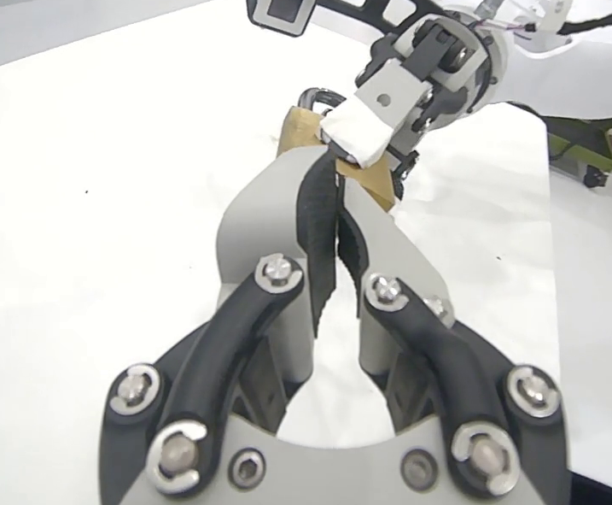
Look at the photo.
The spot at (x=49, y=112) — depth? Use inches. 14.9 in.
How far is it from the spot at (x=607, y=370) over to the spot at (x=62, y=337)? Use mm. 1313 mm.
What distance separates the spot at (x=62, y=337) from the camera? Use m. 0.258 m.
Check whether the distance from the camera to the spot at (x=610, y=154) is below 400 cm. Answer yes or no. Yes.
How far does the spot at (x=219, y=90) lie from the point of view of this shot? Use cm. 46.7 cm.
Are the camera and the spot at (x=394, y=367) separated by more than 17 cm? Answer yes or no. No.
